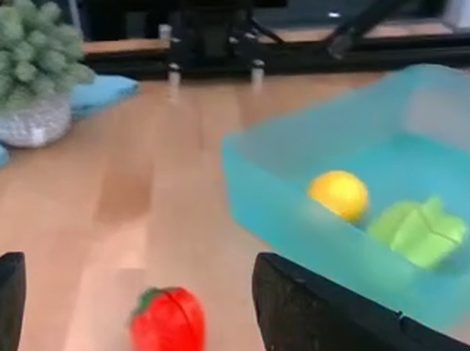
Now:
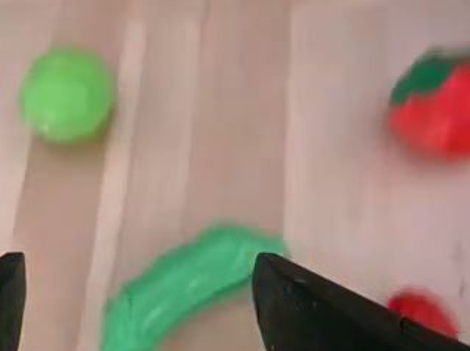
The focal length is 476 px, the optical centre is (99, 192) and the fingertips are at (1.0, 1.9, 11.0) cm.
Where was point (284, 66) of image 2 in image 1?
[72, 302]
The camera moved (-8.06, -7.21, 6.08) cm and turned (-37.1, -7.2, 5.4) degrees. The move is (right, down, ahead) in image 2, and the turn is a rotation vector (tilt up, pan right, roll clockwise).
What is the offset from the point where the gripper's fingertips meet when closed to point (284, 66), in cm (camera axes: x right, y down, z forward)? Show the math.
Match in image 1: (72, 302)
Lens distortion: small
Without the rotation = (72, 302) rotated by (37.1, 7.2, -5.4) degrees = (130, -22)
Disparity in x = 130 - 284 = -154 px
Pixels from centre = 130 - 99 = 31 px
Depth = (focal length * move right - pixels from centre * move ahead) / disparity = (476 * (-8.06) - 31 * 6.08) / (-154) = (-3836.56 - 188.48) / (-154) = -4025.04 / (-154) = 26.1 cm
Right of the camera = (x - centre x) * depth / focal length = (284 - 99) * 26.1 / 476 = 10.1 cm
Down from the camera = (y - centre y) * depth / focal length = (66 - 192) * 26.1 / 476 = -6.9 cm
From the fingertips = (right, down, depth) - fingertips = (10.1, -6.9, 26.1) - (1.0, 1.9, 11.0) = (9.1, -8.8, 15.1) cm
Between the fingers? no
